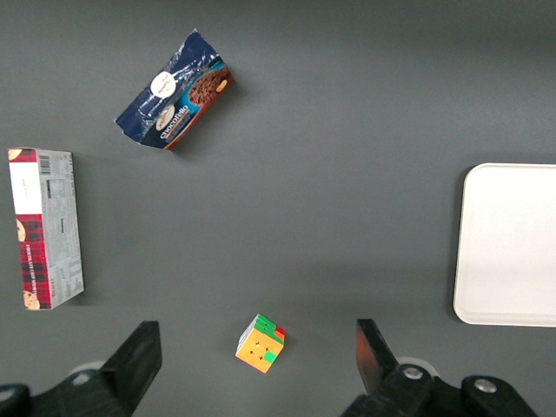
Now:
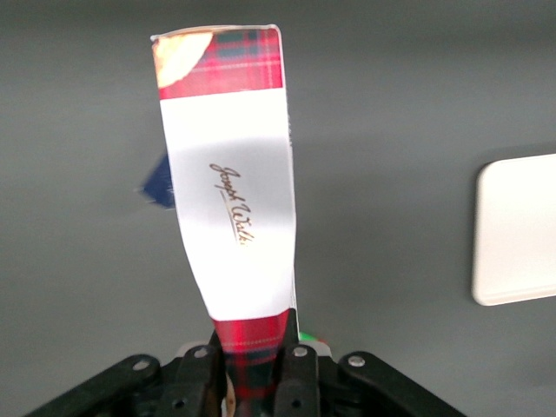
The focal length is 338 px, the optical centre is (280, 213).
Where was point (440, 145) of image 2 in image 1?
[405, 140]
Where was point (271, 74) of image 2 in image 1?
moved
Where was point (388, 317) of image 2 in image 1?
[339, 315]
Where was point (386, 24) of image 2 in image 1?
[358, 19]
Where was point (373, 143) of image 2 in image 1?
[337, 129]
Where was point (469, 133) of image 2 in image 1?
[437, 132]
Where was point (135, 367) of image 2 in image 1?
on the gripper
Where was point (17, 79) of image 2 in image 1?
[27, 29]
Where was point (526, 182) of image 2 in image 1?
[498, 193]
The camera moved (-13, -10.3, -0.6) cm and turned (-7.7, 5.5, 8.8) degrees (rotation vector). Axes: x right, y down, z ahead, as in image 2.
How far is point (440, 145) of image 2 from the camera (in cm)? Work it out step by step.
Same point in image 1: (405, 140)
Lens distortion: small
Without the rotation = (405, 140) rotated by (7.7, -5.5, -8.8) degrees = (358, 77)
Shift in x = 358 - 440 = -82 px
Pixels from centre = 358 - 280 = 78 px
Depth = (focal length * move right - pixels from centre * move ahead) / shift = (338 * (-13) - 78 * (-0.6)) / (-82) = (-4394 - (-46.8)) / (-82) = -4347.2 / (-82) = 53.0 cm
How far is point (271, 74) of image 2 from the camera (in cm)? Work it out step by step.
Same point in image 1: it moved, so can't triangulate
Depth by eye: about 9.8 cm
